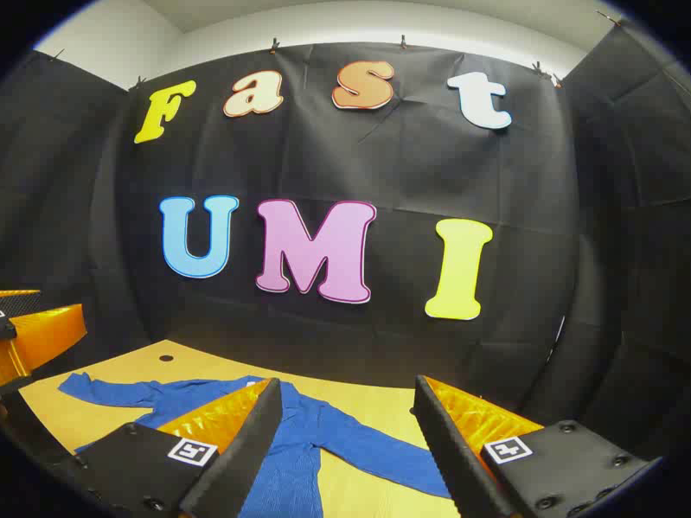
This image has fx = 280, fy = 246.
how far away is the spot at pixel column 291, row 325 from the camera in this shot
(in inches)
approx. 33.0 inches
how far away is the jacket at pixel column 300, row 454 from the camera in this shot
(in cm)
approx. 44.1 centimetres
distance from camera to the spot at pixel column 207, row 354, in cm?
approx. 92.6 centimetres
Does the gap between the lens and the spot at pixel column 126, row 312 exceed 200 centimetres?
no
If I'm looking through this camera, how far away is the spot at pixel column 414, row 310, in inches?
approx. 29.4 inches
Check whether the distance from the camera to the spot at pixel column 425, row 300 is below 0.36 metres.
no
